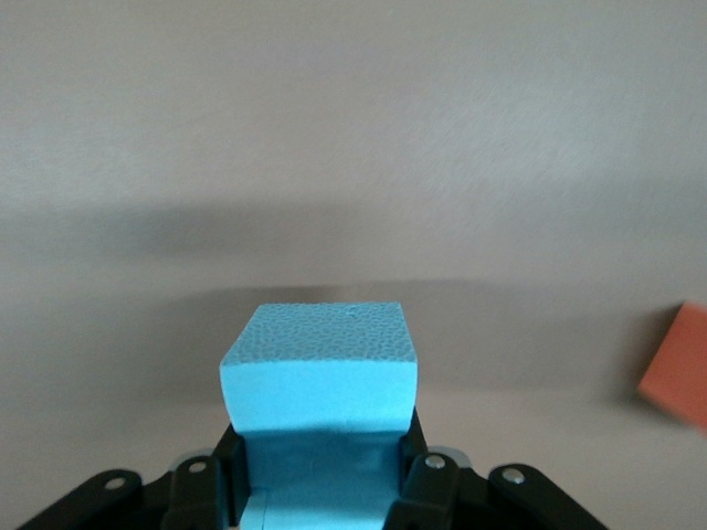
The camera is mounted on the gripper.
the sky-blue cube range from camera: 12.1 cm
orange cube position in the image: <676, 364>
